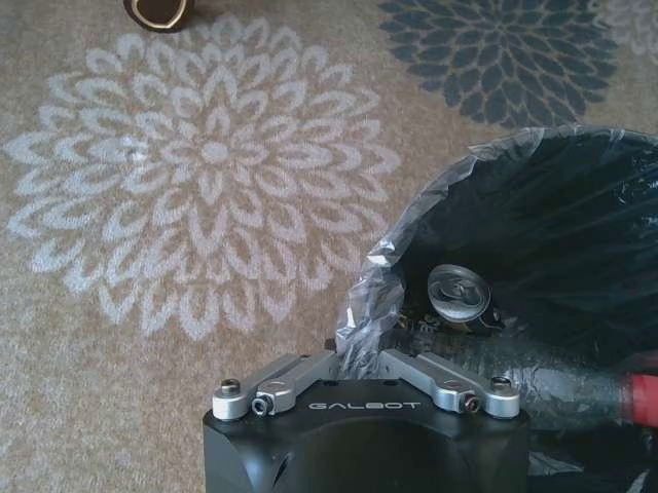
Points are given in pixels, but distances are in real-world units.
Point (55, 379) and point (47, 161) are 24.6 cm apart.
By my estimate, point (55, 379) is 39.0 cm from the camera.
Behind point (74, 224), at a greater camera distance, sits point (370, 108), by 10.1 cm.
